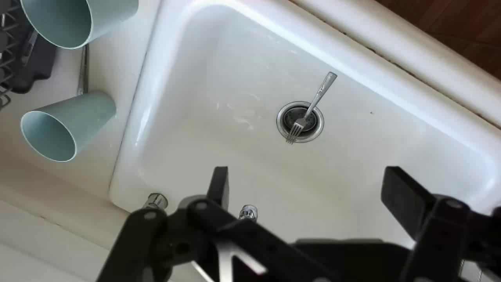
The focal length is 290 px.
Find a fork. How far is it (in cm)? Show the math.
Position in the image: (300, 122)
Endpoints: (287, 142), (333, 73)
Size in pixels = √((333 - 287)² + (142 - 73)²) = 83 px
Physical size ≈ 20.3 cm
Distance = focal length × physical size / size in pixels = 290 × 20.3 / 83 = 70.9 cm
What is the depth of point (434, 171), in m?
0.582
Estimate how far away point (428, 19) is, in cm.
104.8
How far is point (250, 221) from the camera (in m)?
0.097
